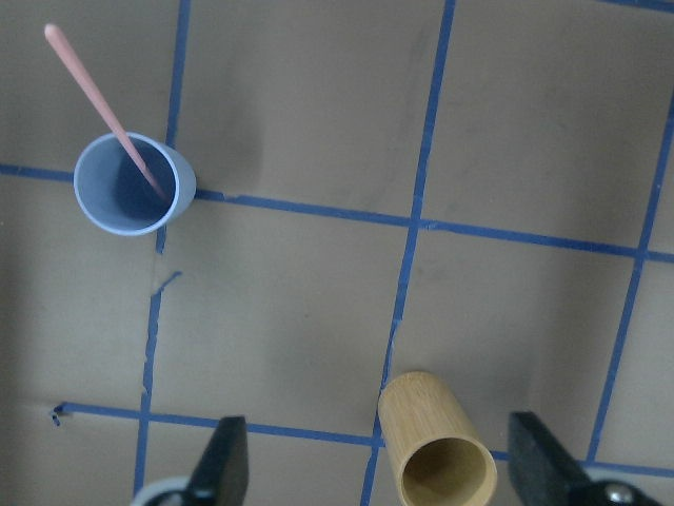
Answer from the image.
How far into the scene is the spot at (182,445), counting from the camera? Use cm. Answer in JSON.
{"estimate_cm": 51.3}

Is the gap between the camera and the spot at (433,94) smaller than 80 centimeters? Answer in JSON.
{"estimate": true}

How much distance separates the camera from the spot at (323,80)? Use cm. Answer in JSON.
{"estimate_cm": 46.0}

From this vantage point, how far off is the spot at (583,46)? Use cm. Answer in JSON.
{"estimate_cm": 46.2}

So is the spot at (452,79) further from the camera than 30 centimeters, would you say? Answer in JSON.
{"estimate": true}

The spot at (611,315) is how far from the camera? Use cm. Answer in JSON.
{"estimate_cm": 50.5}

